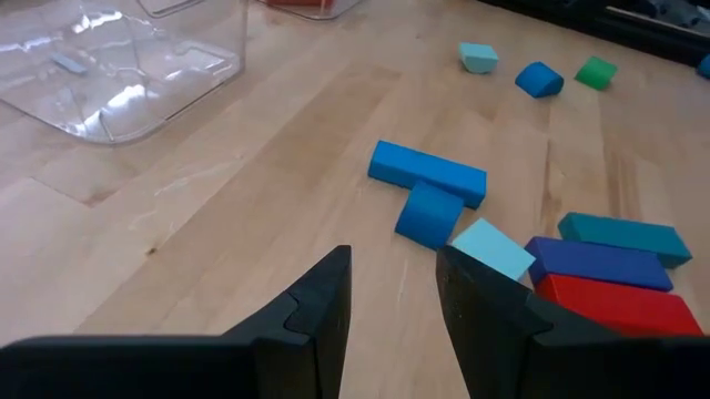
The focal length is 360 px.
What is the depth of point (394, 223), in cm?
21.5
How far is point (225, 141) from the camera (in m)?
0.241
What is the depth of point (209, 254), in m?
0.183
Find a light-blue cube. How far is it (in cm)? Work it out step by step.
Pixel: (492, 249)
Opposite edges: (464, 230), (526, 271)
Size in the image = sqrt((526 - 464)^2 + (271 - 230)^2) = 74 px
Real size ≈ 3.7 cm
Distance from the camera = focal length * real size / size in the image = 360 * 3.7 / 74 = 18.0 cm
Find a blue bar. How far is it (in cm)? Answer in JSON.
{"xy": [427, 175], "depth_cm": 22.6}
